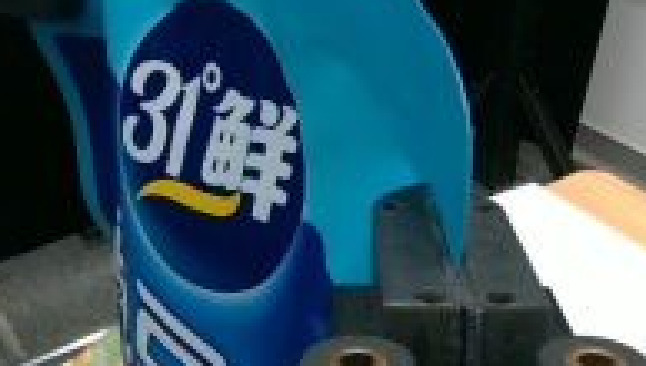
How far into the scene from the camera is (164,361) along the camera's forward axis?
0.633ft

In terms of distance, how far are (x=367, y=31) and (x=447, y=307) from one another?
49 mm

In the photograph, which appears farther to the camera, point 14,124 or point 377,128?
point 14,124

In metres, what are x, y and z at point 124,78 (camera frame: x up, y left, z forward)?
(0.025, 0.048, 0.180)

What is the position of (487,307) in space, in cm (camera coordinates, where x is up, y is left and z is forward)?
(-1.4, -1.8, 7.8)

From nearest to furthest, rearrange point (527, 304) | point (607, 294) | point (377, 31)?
point (527, 304), point (377, 31), point (607, 294)

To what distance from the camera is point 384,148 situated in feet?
0.396

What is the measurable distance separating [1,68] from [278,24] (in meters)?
1.210

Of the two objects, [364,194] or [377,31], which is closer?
[377,31]

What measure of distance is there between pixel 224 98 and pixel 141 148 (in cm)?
3.3

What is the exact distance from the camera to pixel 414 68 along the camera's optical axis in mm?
106

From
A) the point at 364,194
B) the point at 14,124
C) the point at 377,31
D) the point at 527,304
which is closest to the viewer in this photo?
the point at 527,304

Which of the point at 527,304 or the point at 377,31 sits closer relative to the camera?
the point at 527,304

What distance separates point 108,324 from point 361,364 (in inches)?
54.98

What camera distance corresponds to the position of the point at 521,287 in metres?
0.083

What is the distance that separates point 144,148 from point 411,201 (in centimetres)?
8.9

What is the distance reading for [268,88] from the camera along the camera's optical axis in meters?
0.145

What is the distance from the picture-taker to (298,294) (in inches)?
6.09

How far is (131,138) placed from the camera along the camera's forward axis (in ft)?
0.598

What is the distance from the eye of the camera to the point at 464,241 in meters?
0.096

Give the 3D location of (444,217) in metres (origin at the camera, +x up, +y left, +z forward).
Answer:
(-0.005, -0.018, 0.103)

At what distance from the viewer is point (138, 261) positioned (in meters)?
0.191

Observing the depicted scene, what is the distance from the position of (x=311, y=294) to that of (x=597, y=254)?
42.7cm
